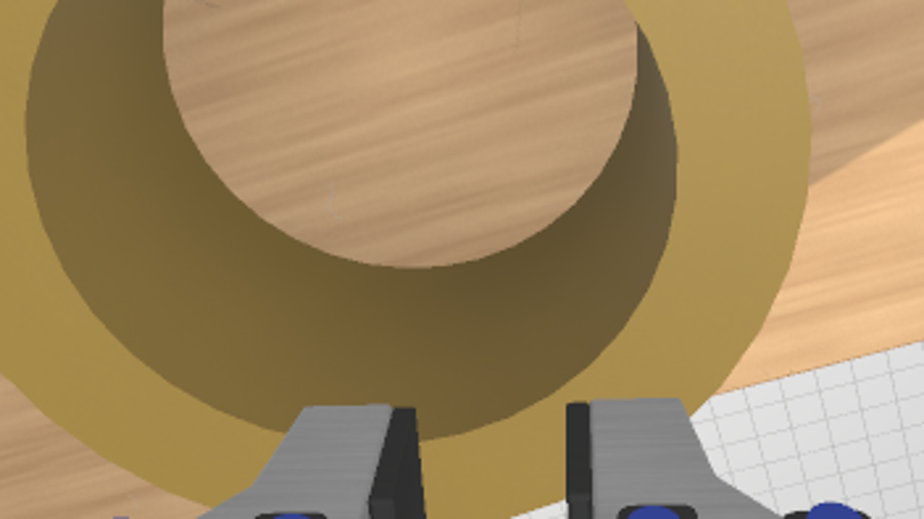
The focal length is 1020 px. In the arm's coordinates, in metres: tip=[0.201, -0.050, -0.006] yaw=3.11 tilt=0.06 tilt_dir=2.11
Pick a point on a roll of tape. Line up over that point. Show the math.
Roll of tape: at (188, 275)
Going straight down, the gripper lands at: (507, 194)
Offset right in the image: about -0.045 m
Offset up in the image: about 0.002 m
Image right, in the arm's axes = (cos(yaw), sin(yaw)) = (cos(3.11), sin(3.11)) = (-1.000, 0.032)
Image up, in the arm's axes = (-sin(yaw), cos(yaw)) = (-0.032, -1.000)
Move = offset right * image right + offset up * image up = -0.045 * (-1.000, 0.032) + 0.002 * (-0.032, -1.000) = (0.045, -0.003) m
Target = tip + move = (0.201, -0.050) + (0.045, -0.003) = (0.246, -0.053) m
Distance to move = sqrt(0.045^2 + (-0.003)^2) = 0.045 m
Already lined up (within 0.02 m)? 0.045 >= 0.02, so no
